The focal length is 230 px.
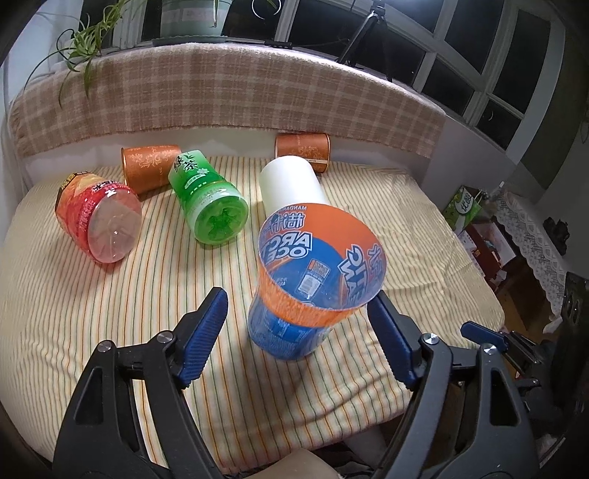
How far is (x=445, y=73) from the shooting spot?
94.8 centimetres

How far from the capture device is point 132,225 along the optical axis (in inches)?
7.59

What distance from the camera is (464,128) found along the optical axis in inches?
16.67

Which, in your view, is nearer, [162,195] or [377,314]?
[377,314]

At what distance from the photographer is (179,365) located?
60 mm

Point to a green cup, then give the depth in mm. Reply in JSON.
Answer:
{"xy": [210, 195], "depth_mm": 196}

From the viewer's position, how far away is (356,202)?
352 mm

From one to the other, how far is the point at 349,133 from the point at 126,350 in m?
0.42

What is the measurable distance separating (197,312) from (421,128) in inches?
20.27

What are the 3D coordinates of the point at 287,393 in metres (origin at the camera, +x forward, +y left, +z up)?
(0.152, 0.006, -0.131)

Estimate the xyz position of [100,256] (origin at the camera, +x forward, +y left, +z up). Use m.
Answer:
(0.156, 0.185, -0.022)

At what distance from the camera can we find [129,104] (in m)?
0.22

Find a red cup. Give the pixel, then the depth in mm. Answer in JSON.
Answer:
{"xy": [99, 217], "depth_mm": 144}

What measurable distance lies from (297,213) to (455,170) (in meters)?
0.68

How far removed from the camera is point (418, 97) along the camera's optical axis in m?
0.35

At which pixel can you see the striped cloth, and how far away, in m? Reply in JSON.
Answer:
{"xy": [110, 313], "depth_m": 0.151}

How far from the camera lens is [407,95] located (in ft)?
1.10

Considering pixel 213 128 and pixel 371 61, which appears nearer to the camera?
pixel 213 128

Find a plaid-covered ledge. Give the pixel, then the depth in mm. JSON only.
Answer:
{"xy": [221, 88], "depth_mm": 261}

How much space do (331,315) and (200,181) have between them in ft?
0.60

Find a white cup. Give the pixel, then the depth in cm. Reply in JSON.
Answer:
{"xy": [291, 181], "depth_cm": 23.3}

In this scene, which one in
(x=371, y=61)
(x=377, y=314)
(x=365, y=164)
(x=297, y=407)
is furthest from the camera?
(x=371, y=61)
